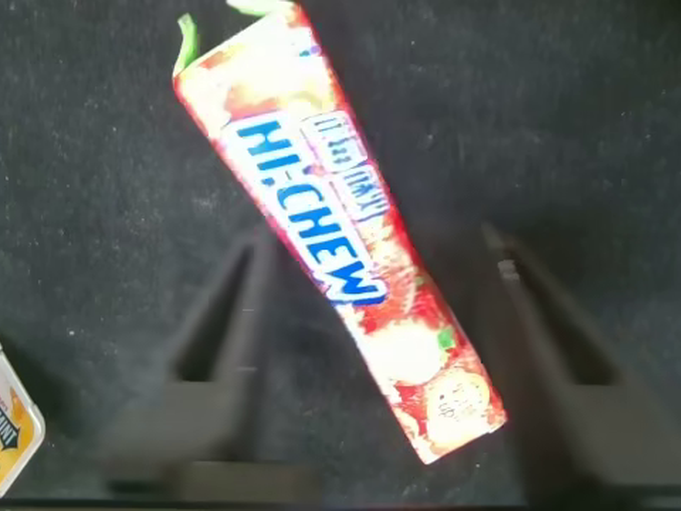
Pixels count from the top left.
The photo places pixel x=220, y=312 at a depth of 89 millimeters.
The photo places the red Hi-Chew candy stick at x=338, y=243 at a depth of 104 millimeters.
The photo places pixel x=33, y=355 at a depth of 129 millimeters.
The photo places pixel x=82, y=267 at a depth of 121 millimeters.
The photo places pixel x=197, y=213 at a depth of 117 millimeters.
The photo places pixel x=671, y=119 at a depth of 117 millimeters.
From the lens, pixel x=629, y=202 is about 124 millimeters away.
